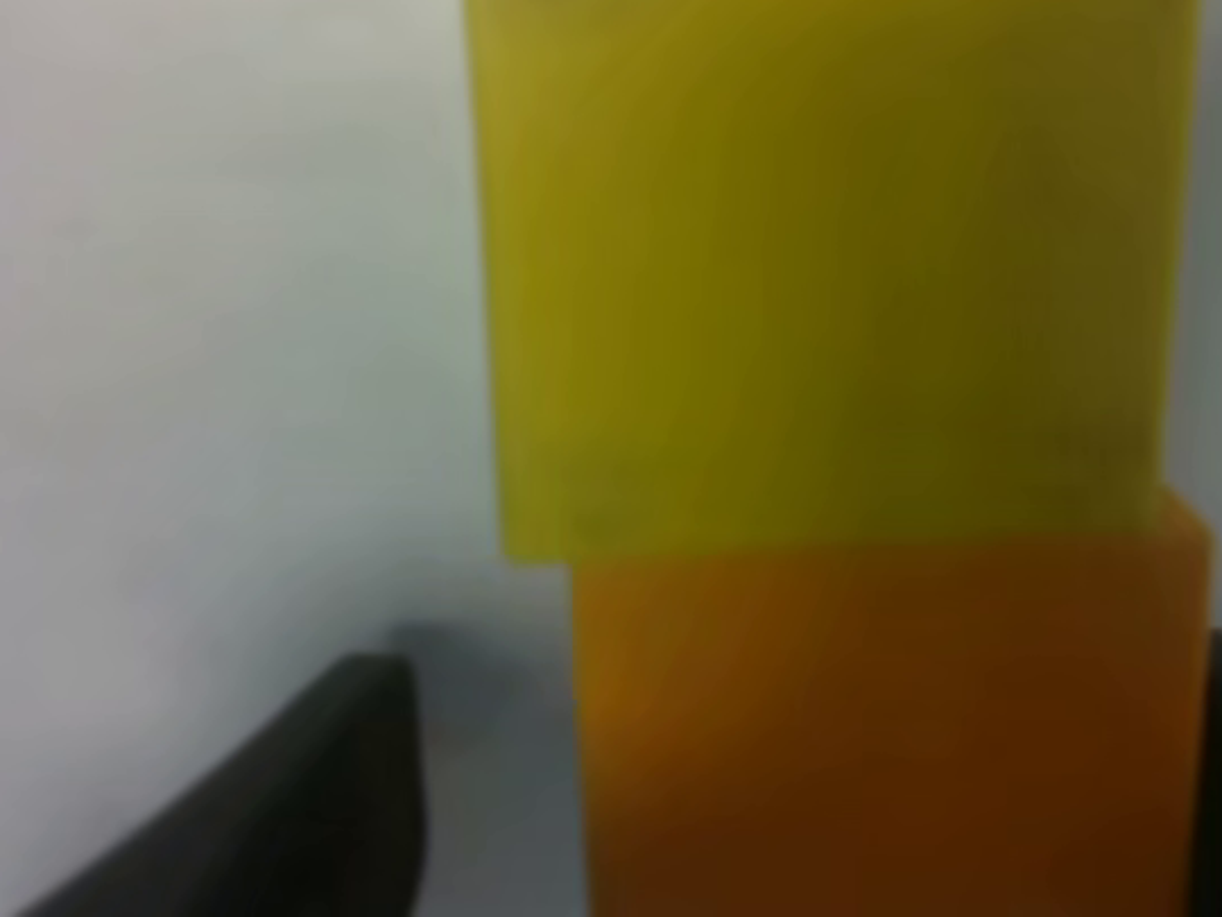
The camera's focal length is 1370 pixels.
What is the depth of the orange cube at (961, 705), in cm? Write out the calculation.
Physical size ≈ 4.2 cm
Edge pixels: (578, 705), (1202, 705)
Size in pixels = 1202 − 578 = 624 px
Distance from the camera = focal length × physical size / size in pixels = 1370 × 4.2 / 624 = 9.2 cm
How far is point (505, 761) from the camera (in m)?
0.126
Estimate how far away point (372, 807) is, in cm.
10.5
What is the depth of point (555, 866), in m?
0.129
